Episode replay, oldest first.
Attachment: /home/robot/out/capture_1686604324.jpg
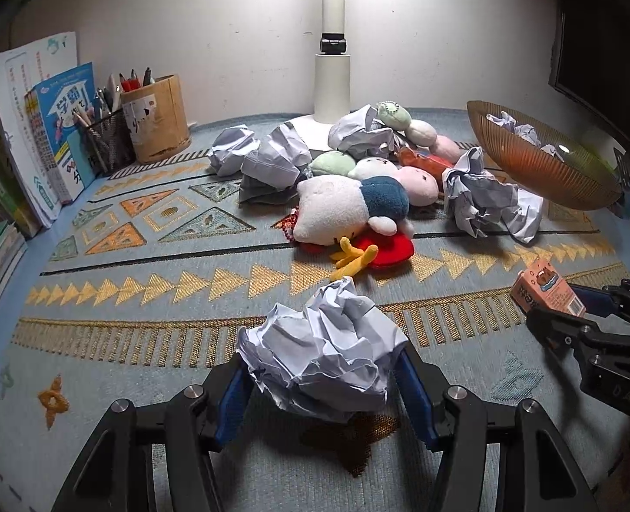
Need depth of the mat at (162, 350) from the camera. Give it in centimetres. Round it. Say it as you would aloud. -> thirteen centimetres
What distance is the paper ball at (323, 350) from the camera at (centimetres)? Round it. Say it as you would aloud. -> eight centimetres
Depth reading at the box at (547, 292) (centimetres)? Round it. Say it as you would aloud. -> twelve centimetres
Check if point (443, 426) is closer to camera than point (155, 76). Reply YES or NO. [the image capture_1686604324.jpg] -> YES
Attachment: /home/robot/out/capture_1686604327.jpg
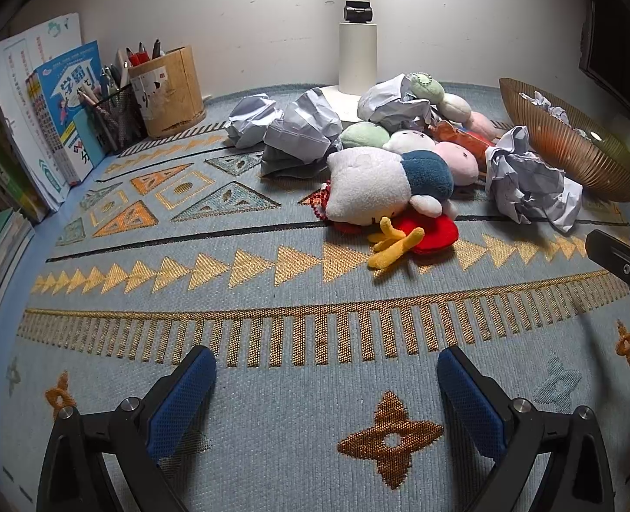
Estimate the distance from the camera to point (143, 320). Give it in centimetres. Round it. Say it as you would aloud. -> thirteen centimetres
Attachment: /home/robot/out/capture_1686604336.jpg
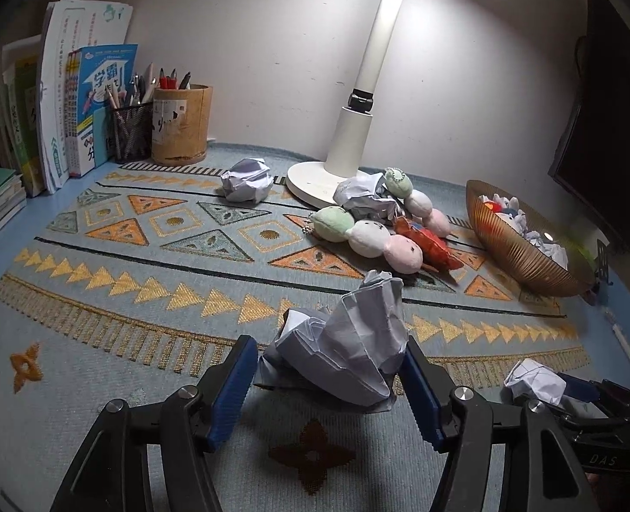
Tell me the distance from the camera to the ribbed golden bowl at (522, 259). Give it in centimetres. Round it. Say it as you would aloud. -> twenty-four centimetres
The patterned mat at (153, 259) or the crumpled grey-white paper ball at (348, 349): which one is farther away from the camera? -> the patterned mat
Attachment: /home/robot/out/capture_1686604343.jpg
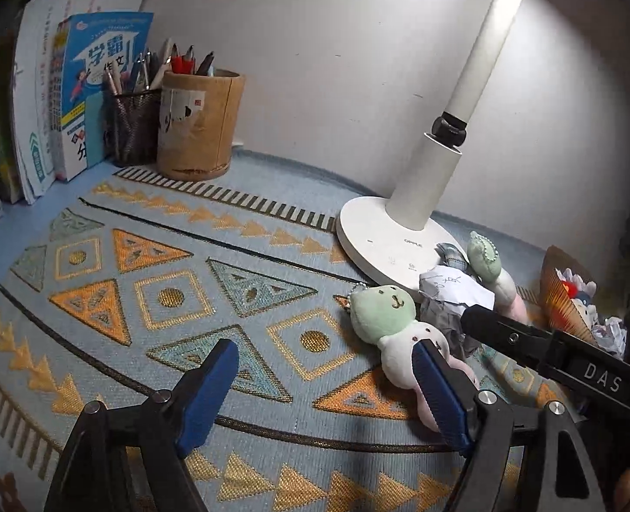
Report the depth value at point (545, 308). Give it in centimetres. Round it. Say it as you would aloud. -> twenty-two centimetres
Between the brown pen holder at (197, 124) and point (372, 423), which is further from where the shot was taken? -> the brown pen holder at (197, 124)
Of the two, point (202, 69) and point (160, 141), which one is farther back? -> point (160, 141)
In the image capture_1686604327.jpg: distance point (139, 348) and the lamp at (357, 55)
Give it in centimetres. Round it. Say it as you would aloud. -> thirty-five centimetres
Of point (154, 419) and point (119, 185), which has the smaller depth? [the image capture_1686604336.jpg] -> point (154, 419)
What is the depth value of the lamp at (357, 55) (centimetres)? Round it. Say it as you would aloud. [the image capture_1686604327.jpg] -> twenty-five centimetres
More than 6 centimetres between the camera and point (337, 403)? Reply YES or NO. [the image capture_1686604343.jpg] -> YES
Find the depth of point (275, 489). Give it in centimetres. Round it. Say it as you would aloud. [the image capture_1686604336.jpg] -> nine centimetres
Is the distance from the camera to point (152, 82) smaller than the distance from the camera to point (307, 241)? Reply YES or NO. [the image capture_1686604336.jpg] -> NO
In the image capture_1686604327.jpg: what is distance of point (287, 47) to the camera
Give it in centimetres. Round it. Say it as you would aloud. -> thirty centimetres
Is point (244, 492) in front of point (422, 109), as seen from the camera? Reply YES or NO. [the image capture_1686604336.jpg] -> YES
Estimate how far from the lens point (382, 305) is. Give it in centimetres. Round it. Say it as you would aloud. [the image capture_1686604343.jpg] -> sixteen centimetres
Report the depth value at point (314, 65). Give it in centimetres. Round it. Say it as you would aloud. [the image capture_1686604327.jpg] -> thirty-two centimetres
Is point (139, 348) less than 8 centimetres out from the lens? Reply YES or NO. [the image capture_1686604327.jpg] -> NO
